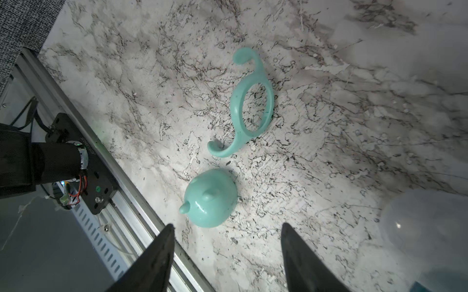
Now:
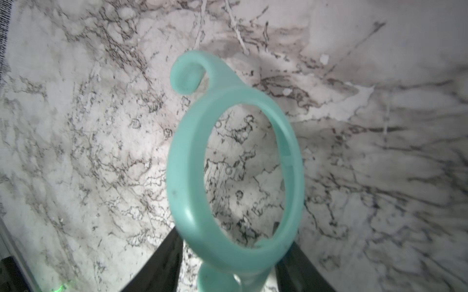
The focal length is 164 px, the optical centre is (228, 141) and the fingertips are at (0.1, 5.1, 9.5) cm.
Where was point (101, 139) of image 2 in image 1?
[189, 48]
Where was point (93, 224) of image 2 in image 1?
[167, 100]
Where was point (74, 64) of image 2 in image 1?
out of view
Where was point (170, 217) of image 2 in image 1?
[230, 103]
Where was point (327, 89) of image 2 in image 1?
[332, 59]
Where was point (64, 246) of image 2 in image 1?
[133, 111]
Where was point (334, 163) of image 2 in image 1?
[323, 91]
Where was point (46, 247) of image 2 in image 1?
[112, 110]
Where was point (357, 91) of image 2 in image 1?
[343, 64]
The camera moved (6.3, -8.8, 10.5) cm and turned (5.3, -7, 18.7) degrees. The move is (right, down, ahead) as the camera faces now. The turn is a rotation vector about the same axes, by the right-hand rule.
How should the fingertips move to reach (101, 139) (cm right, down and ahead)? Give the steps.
In image 1: (189, 48)
Lens distortion: small
With the camera's turn undone = (189, 48) rotated by (-5.3, 7, -18.7) degrees = (187, 82)
Shift in x = 187 - 101 = 86 px
Pixels from centre = 187 - 228 = -41 px
Depth = (focal length * move right - pixels from centre * move ahead) / shift = (164 * 6.3 - (-41) * 10.5) / 86 = (1033.2 - (-430.5)) / 86 = 1463.7 / 86 = 17.0 cm
Right of the camera = (x - centre x) * depth / focal length = (101 - 228) * 17.0 / 164 = -13.2 cm
Down from the camera = (y - centre y) * depth / focal length = (139 - 141) * 17.0 / 164 = -0.2 cm
Offset = (right, down, depth) - fingertips = (-13.2, -0.2, 17.0) - (0.1, 5.1, 9.5) = (-13.3, -5.3, 7.5) cm
Between the fingers? no
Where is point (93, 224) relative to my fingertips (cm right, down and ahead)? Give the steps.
In image 1: (167, 100)
Lens distortion: small, but non-square pixels can throw off triangulation
Depth: about 16.9 cm
Right of the camera: about -13.8 cm
Down from the camera: about 8.0 cm
Offset = (right, down, depth) - fingertips = (-13.8, 8.0, 16.9) - (0.1, 5.1, 9.5) = (-13.9, 2.9, 7.4) cm
Between the fingers? no
